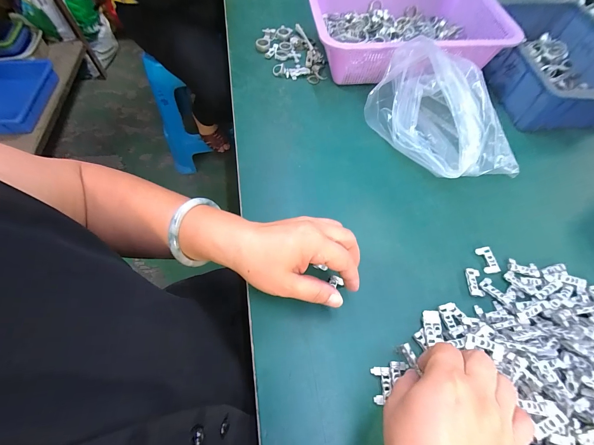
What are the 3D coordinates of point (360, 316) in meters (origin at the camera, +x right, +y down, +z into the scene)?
(0.065, 0.097, 0.283)

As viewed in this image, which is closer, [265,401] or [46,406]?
[46,406]

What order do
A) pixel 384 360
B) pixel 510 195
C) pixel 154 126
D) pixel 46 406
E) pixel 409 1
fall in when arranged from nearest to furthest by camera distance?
pixel 46 406, pixel 384 360, pixel 510 195, pixel 409 1, pixel 154 126

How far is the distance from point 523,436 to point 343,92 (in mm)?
456

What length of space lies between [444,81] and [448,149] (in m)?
0.09

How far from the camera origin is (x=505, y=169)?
0.37m

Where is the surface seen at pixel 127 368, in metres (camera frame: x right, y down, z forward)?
(-0.095, 0.082, 0.154)

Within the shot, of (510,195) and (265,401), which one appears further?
(510,195)

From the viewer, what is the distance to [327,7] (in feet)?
1.71

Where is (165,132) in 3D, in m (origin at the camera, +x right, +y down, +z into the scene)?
(-0.536, -0.369, 1.120)

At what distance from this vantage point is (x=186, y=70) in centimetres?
82.7

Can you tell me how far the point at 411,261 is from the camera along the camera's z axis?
1.033ft

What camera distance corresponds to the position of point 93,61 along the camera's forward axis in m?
1.44

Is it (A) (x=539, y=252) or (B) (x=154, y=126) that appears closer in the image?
(A) (x=539, y=252)

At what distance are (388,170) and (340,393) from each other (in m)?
0.27

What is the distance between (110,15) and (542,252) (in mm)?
2130

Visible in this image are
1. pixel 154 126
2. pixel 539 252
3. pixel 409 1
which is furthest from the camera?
pixel 154 126

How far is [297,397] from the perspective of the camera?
24.7 cm

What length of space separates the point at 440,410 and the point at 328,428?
108 mm

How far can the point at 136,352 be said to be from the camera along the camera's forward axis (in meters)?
0.16

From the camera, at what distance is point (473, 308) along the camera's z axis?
11.34 inches

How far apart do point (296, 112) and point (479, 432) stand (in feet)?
1.33

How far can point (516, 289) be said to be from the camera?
29.6 centimetres
